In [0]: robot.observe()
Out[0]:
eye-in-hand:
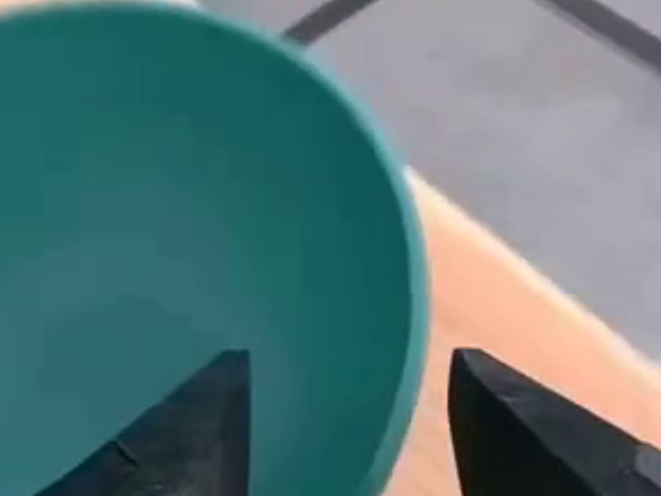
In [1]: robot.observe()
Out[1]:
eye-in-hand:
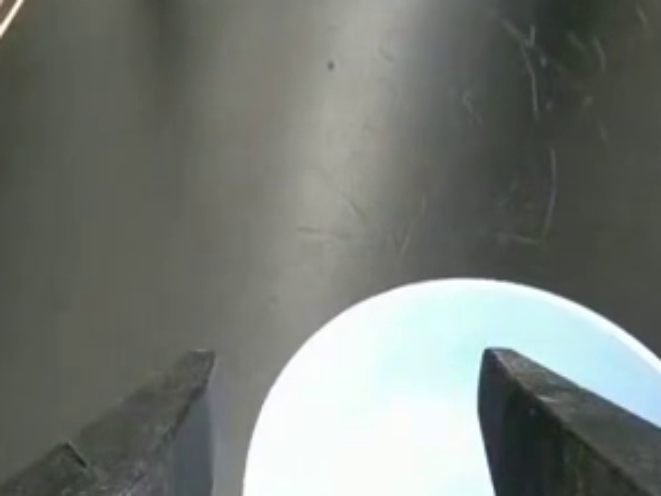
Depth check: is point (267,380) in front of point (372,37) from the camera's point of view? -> yes
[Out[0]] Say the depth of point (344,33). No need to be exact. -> Looks like 1.6m.
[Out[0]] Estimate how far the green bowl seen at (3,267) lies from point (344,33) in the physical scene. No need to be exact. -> About 1.5m apart.
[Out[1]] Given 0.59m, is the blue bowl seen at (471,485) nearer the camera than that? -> yes
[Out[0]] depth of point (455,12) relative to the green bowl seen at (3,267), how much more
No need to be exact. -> 1.4m behind.
